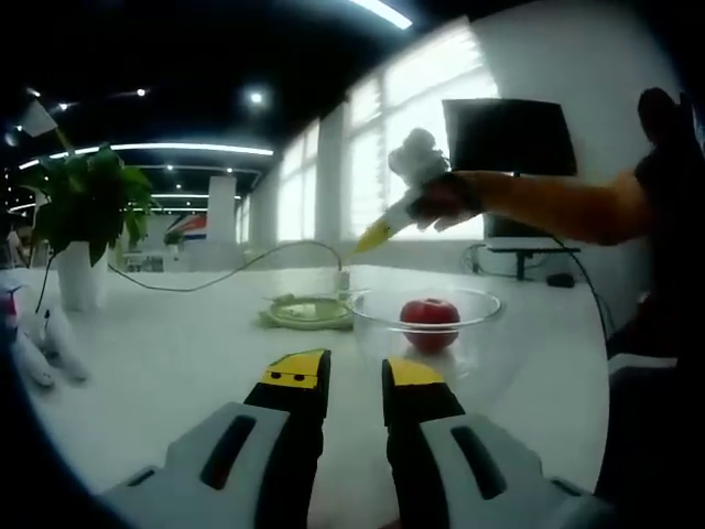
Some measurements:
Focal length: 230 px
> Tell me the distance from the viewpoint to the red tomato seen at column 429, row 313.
22.8 cm
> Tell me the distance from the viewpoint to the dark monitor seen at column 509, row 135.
75.6 cm
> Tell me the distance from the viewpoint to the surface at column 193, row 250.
150.8 cm
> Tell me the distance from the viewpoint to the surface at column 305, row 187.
323.1 cm
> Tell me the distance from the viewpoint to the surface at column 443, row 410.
6.5 cm
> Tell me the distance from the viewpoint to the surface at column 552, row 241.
68.3 cm
